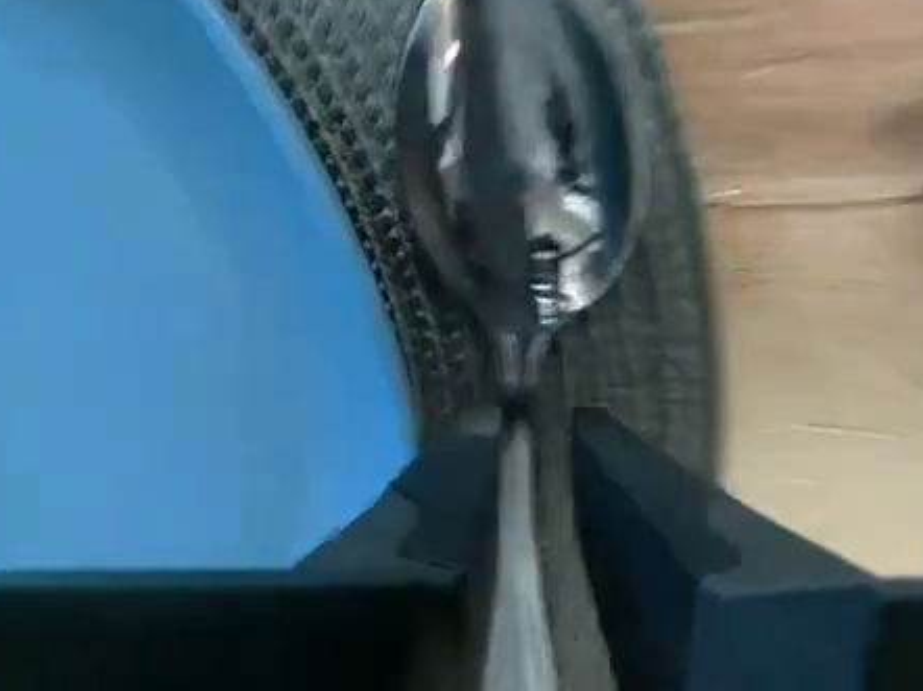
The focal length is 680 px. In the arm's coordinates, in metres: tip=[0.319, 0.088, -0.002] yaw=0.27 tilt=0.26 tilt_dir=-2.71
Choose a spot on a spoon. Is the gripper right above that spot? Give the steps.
Spoon: pixel (516, 138)
Spot straight below the gripper: (539, 433)
Error right in the image ≈ -0.003 m
Error up in the image ≈ 0.048 m
Image right, in the arm's axes = (cos(yaw), sin(yaw)) = (cos(0.27), sin(0.27)) = (0.964, 0.267)
Image up, in the arm's axes = (-sin(yaw), cos(yaw)) = (-0.267, 0.964)
Move = error right × image right + error up × image up = -0.003 × (0.964, 0.267) + 0.048 × (-0.267, 0.964) = (-0.016, 0.045) m
Target = tip + move = (0.319, 0.088) + (-0.016, 0.045) = (0.303, 0.133) m
Length of the move = √((-0.016)² + 0.045²) = 0.048 m
Lined up (within 0.02 m)? 0.048 ≥ 0.02, so no
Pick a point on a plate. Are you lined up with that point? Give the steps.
Plate: pixel (57, 295)
Spot straight below the gripper: (539, 433)
Error right in the image ≈ -0.095 m
Error up in the image ≈ 0.014 m
Image right, in the arm's axes = (cos(yaw), sin(yaw)) = (cos(0.27), sin(0.27)) = (0.964, 0.267)
Image up, in the arm's axes = (-sin(yaw), cos(yaw)) = (-0.267, 0.964)
Move = error right × image right + error up × image up = -0.095 × (0.964, 0.267) + 0.014 × (-0.267, 0.964) = (-0.095, -0.012) m
Target = tip + move = (0.319, 0.088) + (-0.095, -0.012) = (0.224, 0.076) m
Length of the move = √((-0.095)² + (-0.012)²) = 0.096 m
Lined up (within 0.02 m)? 0.096 ≥ 0.02, so no
